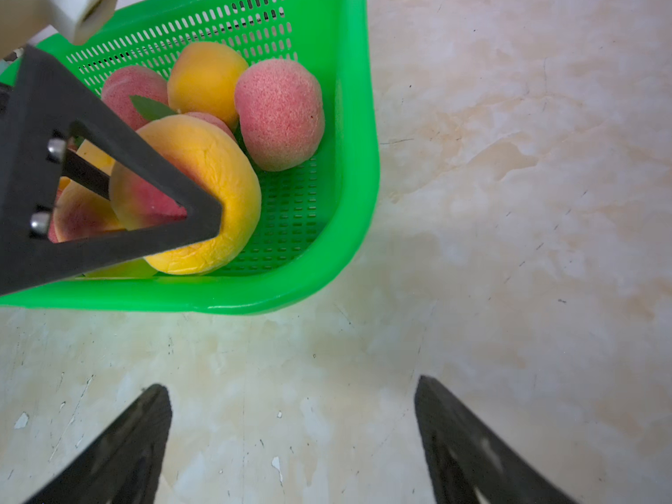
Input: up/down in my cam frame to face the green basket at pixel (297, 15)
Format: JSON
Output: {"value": "up"}
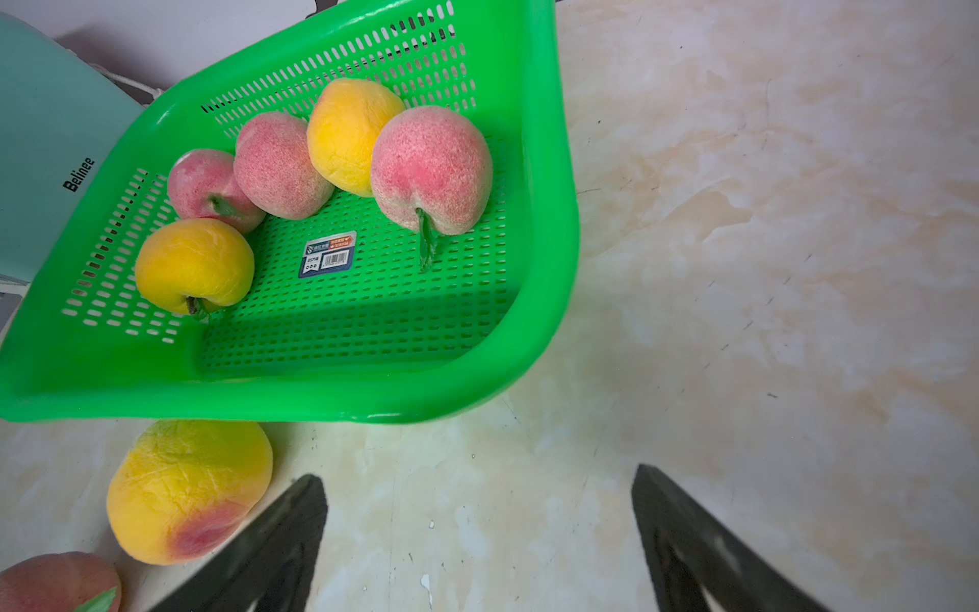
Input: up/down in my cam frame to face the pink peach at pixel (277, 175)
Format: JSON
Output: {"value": "up"}
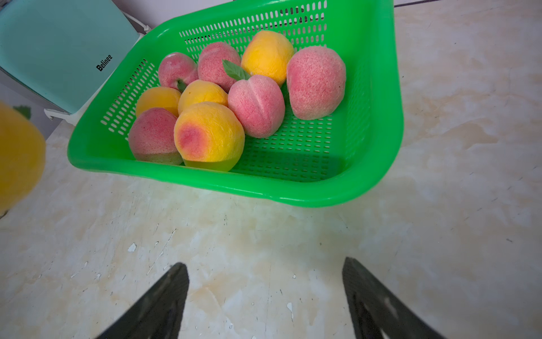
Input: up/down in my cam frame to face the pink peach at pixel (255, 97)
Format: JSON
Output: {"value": "up"}
